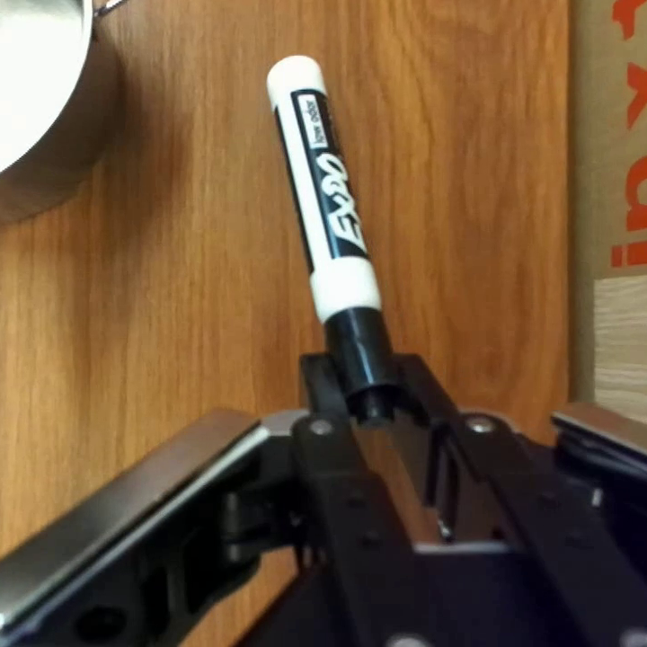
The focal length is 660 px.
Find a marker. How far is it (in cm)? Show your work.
Location: (346, 290)
Endpoints: (304, 245), (362, 232)
Span in pixels = √((362 - 304)² + (245 - 232)²) = 59 px
True span ≈ 1.5 cm
Distance = focal length × true span / span in pixels = 660 × 1.5 / 59 = 16.8 cm
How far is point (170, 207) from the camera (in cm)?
22.4
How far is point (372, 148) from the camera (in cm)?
22.5
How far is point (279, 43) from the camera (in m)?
0.223
